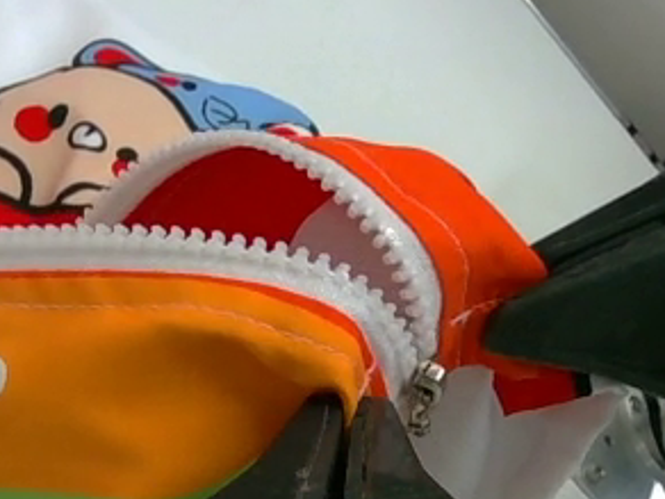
Compared with the surface at x=30, y=160, the surface at x=58, y=46 is farther from the lens by 4.9cm.
distance from the surface at x=208, y=324 to the surface at x=30, y=160 is roughly 18.1cm
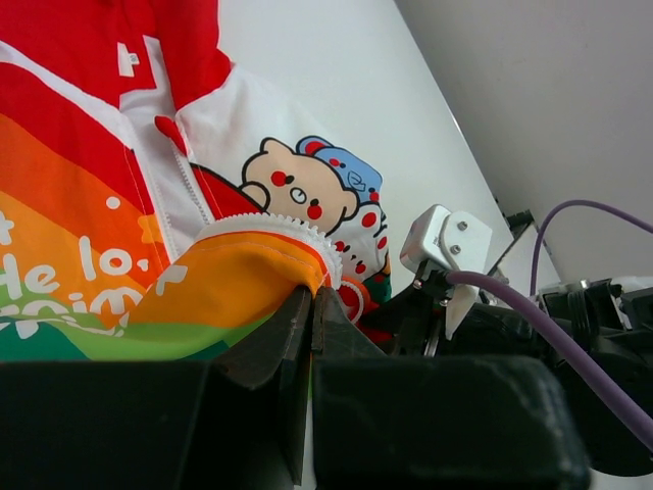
Compared with the surface at x=248, y=93, the surface at x=336, y=55 is farther from the lens by 16.8cm.
distance from the surface at x=160, y=185 to the surface at x=248, y=93 is roughly 11.3cm
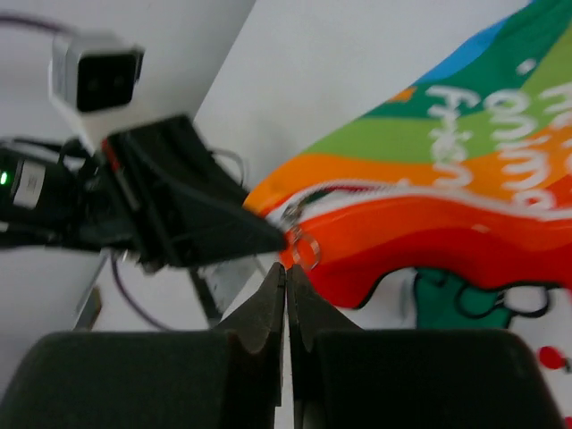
Compared with the surface at x=338, y=301, the surface at x=13, y=337 is farther from the lens by 67.9cm.
distance from the surface at x=223, y=116 to the surface at x=68, y=174 is roughly 36.4cm
